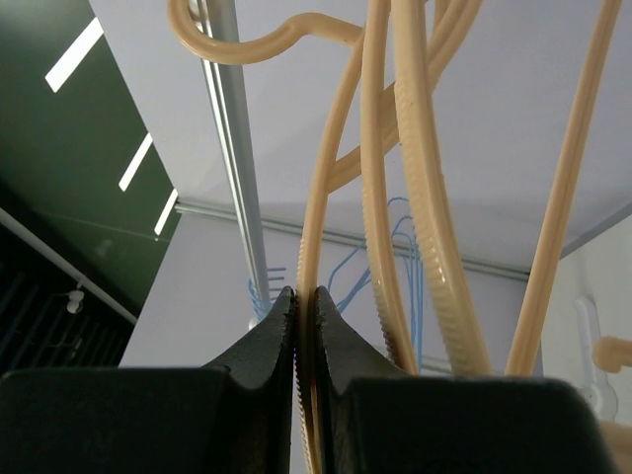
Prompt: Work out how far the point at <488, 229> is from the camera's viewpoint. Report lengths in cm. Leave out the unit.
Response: 87.2

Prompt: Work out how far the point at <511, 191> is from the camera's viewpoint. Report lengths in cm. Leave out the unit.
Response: 74.3

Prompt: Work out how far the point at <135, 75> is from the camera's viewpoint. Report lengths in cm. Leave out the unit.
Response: 66.4

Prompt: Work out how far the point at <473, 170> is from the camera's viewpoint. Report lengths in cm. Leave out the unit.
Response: 71.5

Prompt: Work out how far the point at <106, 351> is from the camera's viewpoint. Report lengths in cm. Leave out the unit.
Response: 284.6

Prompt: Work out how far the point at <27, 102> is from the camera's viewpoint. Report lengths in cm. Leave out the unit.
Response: 119.1

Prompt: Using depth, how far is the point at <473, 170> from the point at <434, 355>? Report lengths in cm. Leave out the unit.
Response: 45.1

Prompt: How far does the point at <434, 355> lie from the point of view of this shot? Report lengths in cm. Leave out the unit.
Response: 91.4

